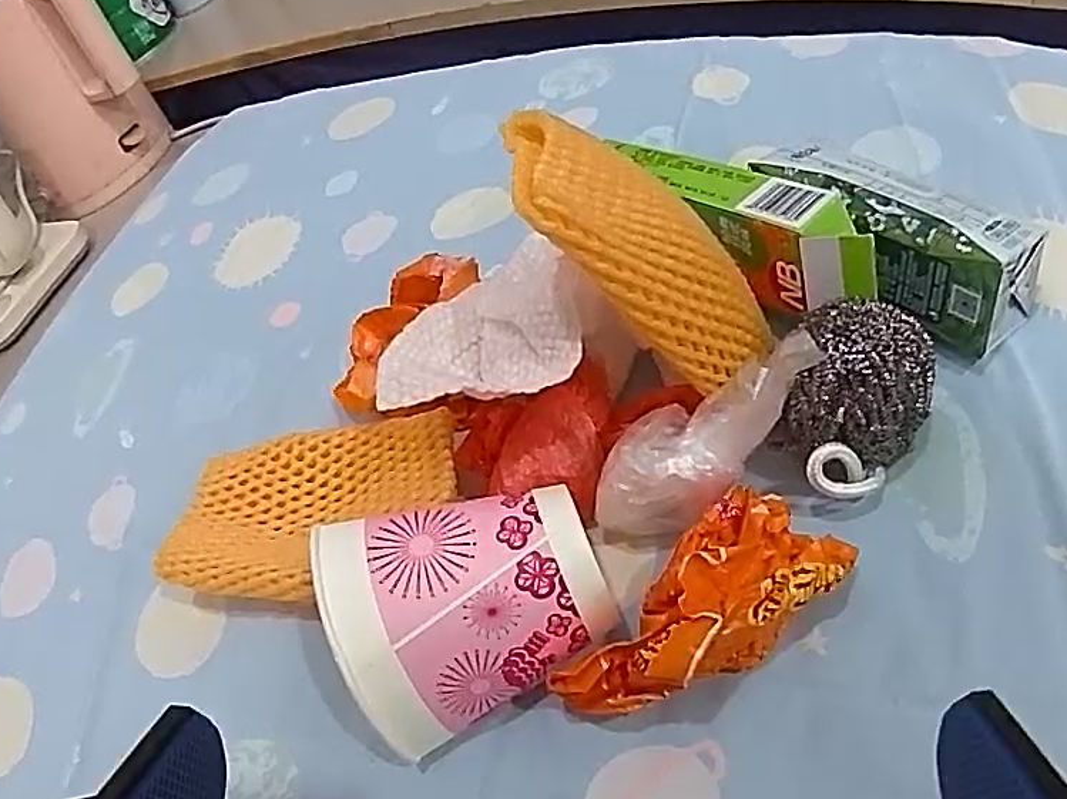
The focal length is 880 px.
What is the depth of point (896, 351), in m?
0.279
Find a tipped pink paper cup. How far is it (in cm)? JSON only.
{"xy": [466, 614], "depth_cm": 25.6}
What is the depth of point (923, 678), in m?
0.254
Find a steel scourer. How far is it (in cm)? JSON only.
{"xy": [858, 386], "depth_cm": 27.5}
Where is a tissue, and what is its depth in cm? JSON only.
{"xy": [480, 343], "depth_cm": 30.3}
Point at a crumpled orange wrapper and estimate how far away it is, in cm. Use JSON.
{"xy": [701, 607], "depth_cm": 24.2}
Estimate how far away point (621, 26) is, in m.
0.559
